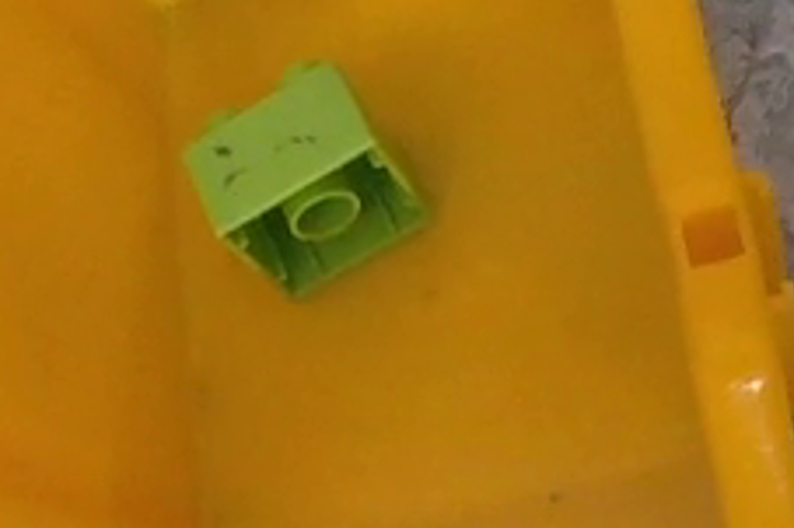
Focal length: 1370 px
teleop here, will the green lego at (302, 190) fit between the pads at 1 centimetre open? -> No.
